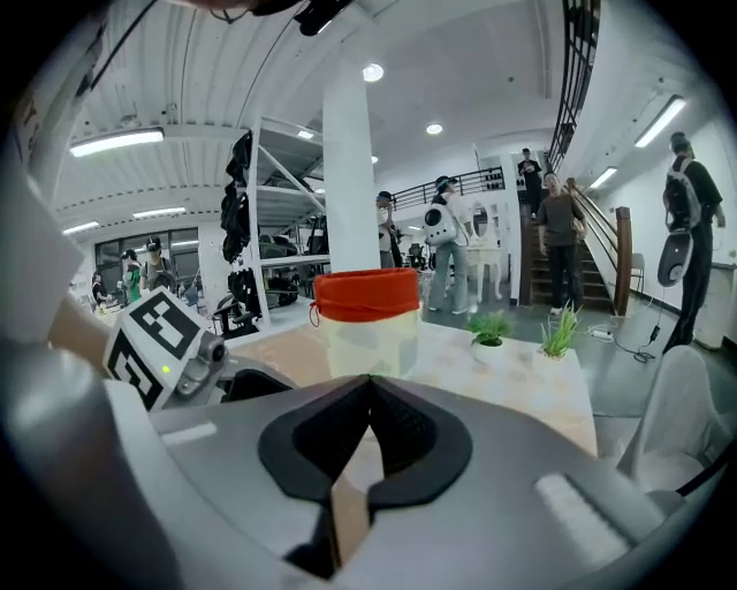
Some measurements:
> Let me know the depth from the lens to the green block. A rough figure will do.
This photo doesn't show any green block.
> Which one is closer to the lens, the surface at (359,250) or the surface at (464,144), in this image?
the surface at (359,250)
